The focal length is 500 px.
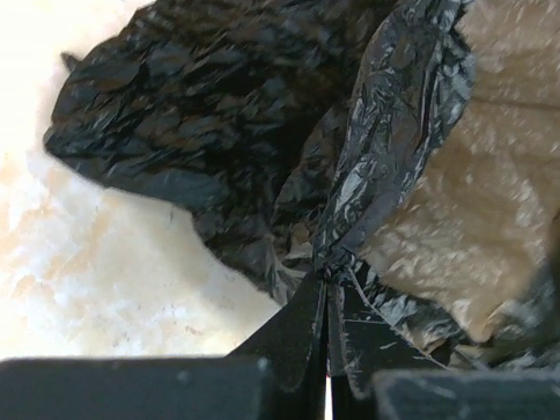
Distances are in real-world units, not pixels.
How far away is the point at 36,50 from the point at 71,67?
0.022 metres

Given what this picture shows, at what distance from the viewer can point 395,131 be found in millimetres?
142

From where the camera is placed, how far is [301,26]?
0.221 meters

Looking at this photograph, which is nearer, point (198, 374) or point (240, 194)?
point (198, 374)

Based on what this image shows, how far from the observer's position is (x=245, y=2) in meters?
0.237

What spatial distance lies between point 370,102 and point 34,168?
0.221 meters

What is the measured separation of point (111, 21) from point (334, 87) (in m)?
0.176

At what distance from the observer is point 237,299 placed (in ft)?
1.056

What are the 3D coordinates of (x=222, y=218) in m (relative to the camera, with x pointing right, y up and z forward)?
(-0.030, -0.004, 0.277)

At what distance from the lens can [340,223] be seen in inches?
5.38

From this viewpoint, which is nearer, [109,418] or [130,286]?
[109,418]

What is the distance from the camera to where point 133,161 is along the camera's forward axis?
28.0 cm

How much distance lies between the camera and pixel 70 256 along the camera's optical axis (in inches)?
11.49

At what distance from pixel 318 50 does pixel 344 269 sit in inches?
4.84

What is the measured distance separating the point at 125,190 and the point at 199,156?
49 millimetres

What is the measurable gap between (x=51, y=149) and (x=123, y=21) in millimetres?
98

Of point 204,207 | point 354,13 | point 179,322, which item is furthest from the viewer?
point 179,322

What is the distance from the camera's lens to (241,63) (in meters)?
0.244

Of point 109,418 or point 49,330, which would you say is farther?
point 49,330

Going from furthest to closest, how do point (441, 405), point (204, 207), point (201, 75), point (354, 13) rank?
point (204, 207)
point (201, 75)
point (354, 13)
point (441, 405)

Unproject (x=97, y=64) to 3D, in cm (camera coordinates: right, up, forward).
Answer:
(-9.8, 7.9, 28.1)

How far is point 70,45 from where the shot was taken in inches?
12.29

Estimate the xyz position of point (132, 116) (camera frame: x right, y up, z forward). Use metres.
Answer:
(-0.078, 0.050, 0.276)
